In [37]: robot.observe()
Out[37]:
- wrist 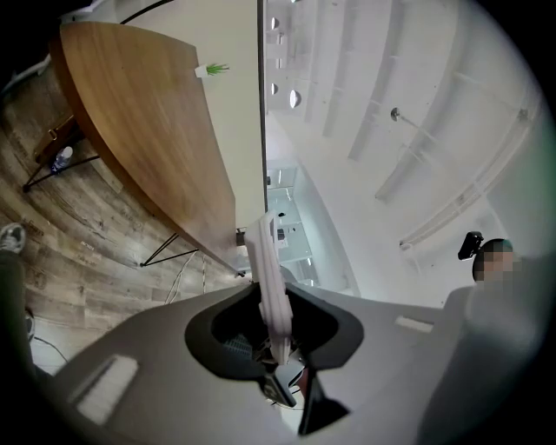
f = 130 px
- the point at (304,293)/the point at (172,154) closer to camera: point at (304,293)
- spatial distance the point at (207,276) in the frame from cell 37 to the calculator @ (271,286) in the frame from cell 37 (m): 2.02
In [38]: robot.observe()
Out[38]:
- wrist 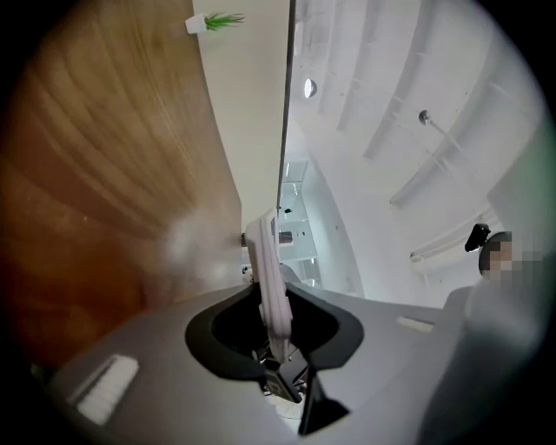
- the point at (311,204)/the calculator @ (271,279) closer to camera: calculator @ (271,279)
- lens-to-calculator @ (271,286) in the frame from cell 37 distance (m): 0.09
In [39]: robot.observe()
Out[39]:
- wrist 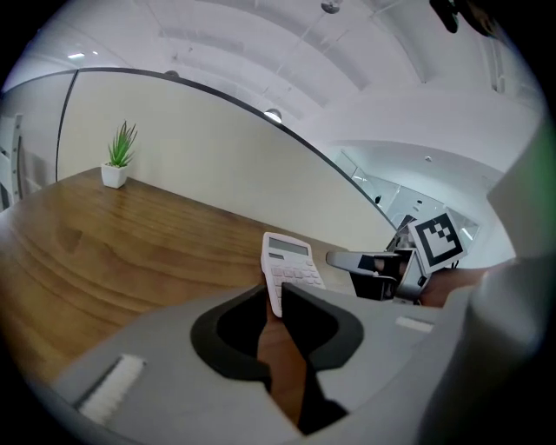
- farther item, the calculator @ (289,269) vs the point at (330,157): point at (330,157)
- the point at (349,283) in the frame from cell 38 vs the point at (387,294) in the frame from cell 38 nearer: point at (387,294) in the frame from cell 38
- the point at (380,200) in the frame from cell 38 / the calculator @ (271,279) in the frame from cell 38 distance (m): 3.25
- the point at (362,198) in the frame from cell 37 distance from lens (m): 2.63
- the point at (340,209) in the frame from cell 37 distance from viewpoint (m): 2.51
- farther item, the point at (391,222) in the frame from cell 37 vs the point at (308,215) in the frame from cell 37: point at (308,215) in the frame from cell 37
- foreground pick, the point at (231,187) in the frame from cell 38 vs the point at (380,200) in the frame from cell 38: point at (231,187) in the frame from cell 38
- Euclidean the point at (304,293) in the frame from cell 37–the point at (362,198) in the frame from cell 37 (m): 3.23
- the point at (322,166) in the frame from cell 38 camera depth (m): 2.76
